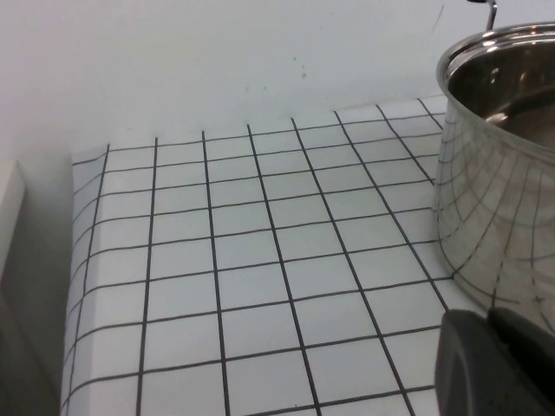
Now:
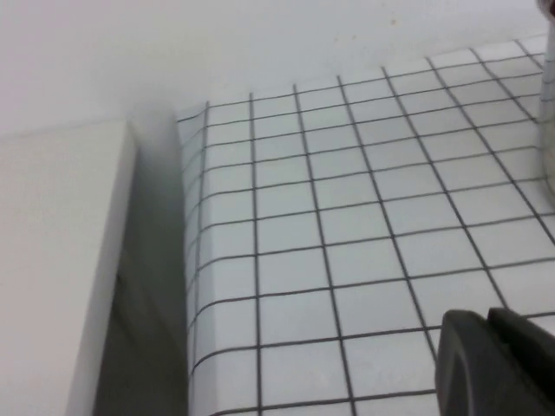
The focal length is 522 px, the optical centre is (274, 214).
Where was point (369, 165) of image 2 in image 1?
[272, 221]
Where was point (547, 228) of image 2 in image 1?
[439, 294]
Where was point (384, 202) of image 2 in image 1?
[284, 262]
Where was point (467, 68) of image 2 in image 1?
[373, 124]
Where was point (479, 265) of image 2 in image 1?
[373, 334]
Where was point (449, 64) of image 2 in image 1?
[356, 120]
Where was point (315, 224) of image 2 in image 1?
[211, 286]
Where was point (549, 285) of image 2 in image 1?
hidden
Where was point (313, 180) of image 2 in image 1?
[213, 236]
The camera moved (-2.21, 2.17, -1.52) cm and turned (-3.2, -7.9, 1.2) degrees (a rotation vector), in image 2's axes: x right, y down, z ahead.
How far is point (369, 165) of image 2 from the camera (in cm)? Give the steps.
In image 1: (272, 221)
Lens distortion: small
Corrected for the turn = (272, 221) rotated by (3.2, 7.9, -1.2) degrees = (344, 191)
Shift in y = 191 - 165 = 26 px
Pixels from centre = 191 - 214 = -23 px
Depth = (focal length * move down - pixels from centre * move ahead) / shift = (522 * 2.17 - (-23) * (-1.52)) / 26 = (1132.74 - 34.96) / 26 = 1097.78 / 26 = 42.2 cm
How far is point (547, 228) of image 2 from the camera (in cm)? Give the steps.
In image 1: (439, 294)
Lens distortion: small
Corrected for the turn = (439, 294) rotated by (3.2, 7.9, -1.2) degrees = (522, 264)
Shift in y = 264 - 228 = 36 px
Pixels from centre = 264 - 214 = 50 px
Depth = (focal length * move down - pixels from centre * move ahead) / shift = (522 * 2.17 - 50 * (-1.52)) / 36 = (1132.74 - (-76)) / 36 = 1208.74 / 36 = 33.6 cm
